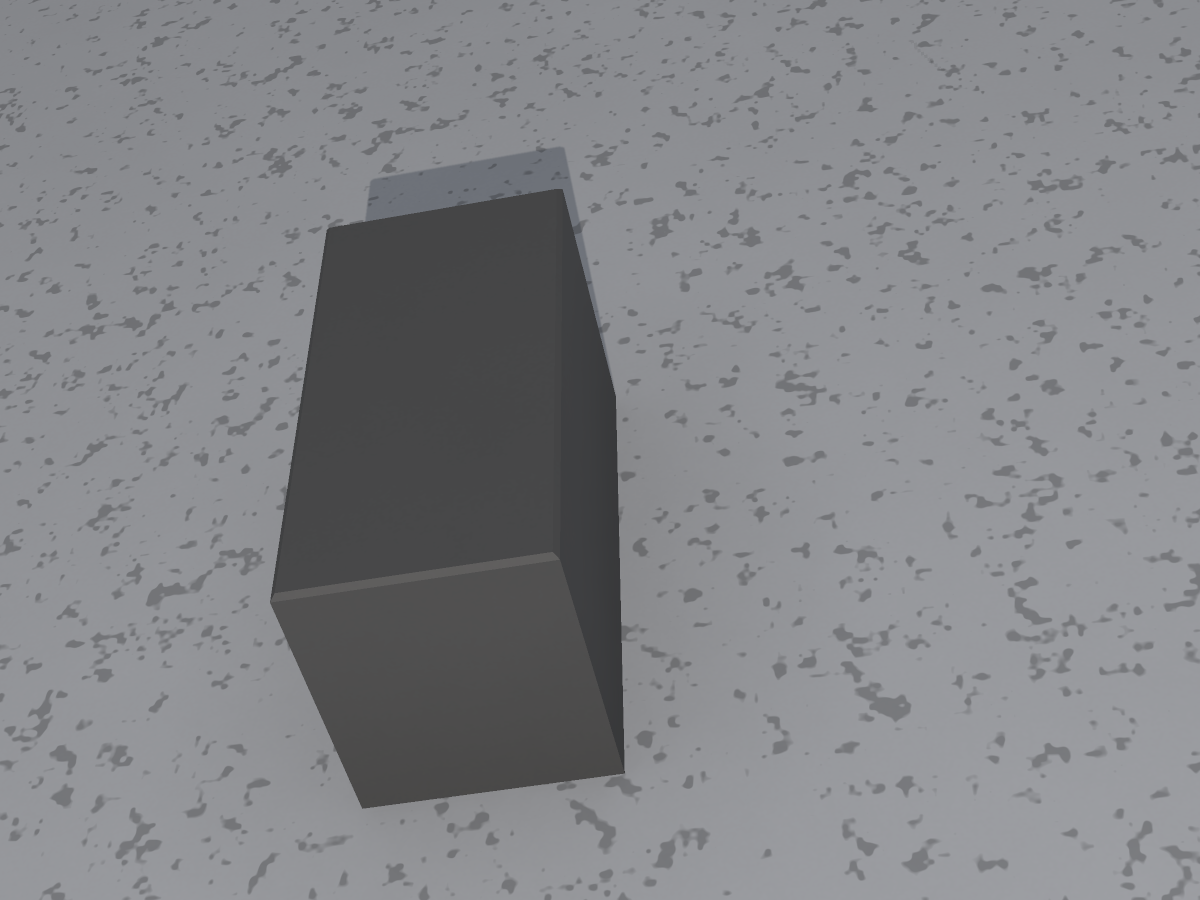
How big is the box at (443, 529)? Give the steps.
Physical size: about 9.3 cm
Edge pixels: (436, 209), (450, 796)
Apparent size = sqrt((450 - 436)^2 + (796 - 209)^2) = 587 px
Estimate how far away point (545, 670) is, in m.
0.276
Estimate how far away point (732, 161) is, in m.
0.399
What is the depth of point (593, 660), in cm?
27.8
